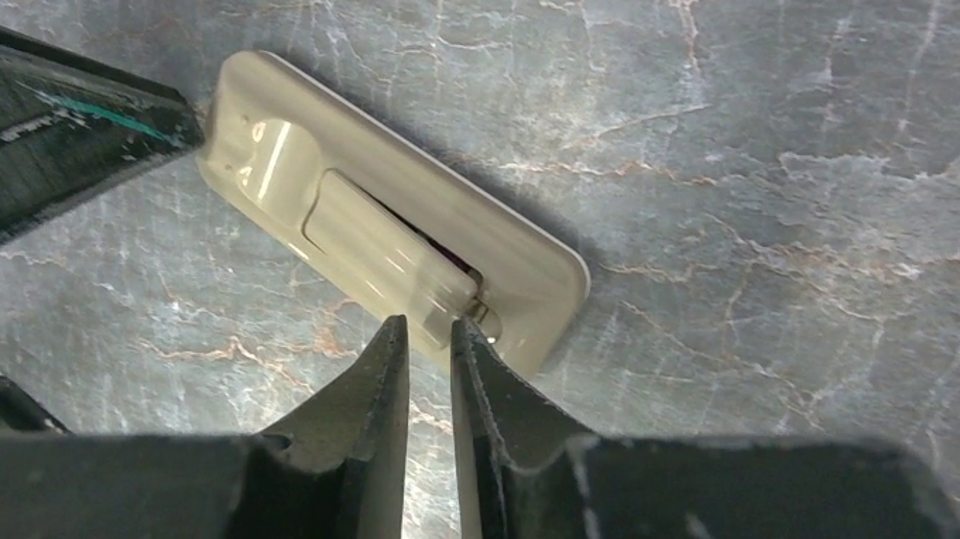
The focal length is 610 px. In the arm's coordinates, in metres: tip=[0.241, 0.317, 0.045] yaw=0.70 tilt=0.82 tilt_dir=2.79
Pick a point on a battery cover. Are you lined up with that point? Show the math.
Battery cover: at (384, 250)
Spot straight below the gripper: (449, 316)
Offset right in the image ≈ -0.020 m
Offset up in the image ≈ 0.015 m
Image right, in the arm's axes = (cos(yaw), sin(yaw)) = (cos(0.70), sin(0.70)) = (0.765, 0.644)
Image up, in the arm's axes = (-sin(yaw), cos(yaw)) = (-0.644, 0.765)
Move = offset right × image right + offset up × image up = -0.020 × (0.765, 0.644) + 0.015 × (-0.644, 0.765) = (-0.025, -0.001) m
New position = tip + move = (0.241, 0.317) + (-0.025, -0.001) = (0.216, 0.316) m
Length of the move = √((-0.025)² + (-0.001)²) = 0.025 m
Lined up (within 0.02 m)? 0.025 ≥ 0.02, so no
